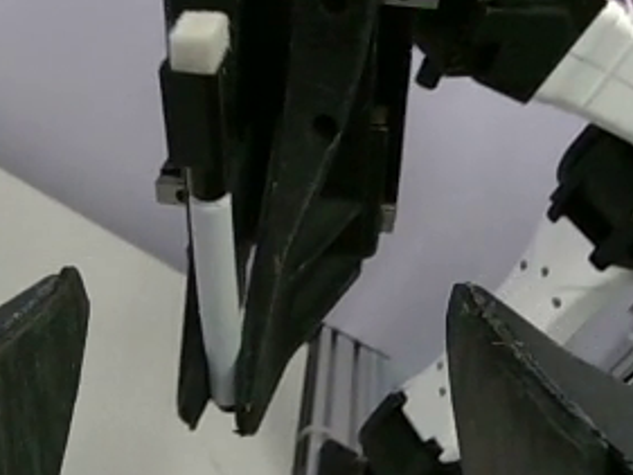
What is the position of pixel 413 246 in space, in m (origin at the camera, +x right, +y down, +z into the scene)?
(0.104, 0.009, 0.952)

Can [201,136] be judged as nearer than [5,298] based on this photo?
Yes

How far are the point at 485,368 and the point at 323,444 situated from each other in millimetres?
721

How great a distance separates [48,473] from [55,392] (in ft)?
0.038

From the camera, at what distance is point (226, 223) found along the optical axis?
0.662ft

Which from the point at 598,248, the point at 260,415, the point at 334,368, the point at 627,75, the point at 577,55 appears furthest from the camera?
the point at 334,368

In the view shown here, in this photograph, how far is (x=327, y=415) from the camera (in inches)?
34.18

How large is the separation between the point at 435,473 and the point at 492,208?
354 mm

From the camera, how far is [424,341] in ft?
3.308

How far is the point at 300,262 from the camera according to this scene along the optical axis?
244mm

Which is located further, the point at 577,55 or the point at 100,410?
the point at 100,410

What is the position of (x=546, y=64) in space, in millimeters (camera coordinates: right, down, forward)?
(99, -75, 377)

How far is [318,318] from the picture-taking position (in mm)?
262

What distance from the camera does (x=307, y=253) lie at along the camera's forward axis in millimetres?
247

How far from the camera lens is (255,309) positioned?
0.227 metres

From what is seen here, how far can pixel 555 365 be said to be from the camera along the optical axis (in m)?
0.105

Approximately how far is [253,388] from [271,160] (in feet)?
0.194

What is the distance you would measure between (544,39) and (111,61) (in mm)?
599

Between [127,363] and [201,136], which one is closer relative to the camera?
[201,136]

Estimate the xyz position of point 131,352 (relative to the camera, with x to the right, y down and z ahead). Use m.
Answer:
(-0.163, 0.101, 0.780)

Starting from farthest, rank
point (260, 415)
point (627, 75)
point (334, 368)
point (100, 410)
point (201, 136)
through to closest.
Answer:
1. point (334, 368)
2. point (100, 410)
3. point (627, 75)
4. point (260, 415)
5. point (201, 136)

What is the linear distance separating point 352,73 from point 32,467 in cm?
14.0

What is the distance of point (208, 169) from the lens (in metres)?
0.190
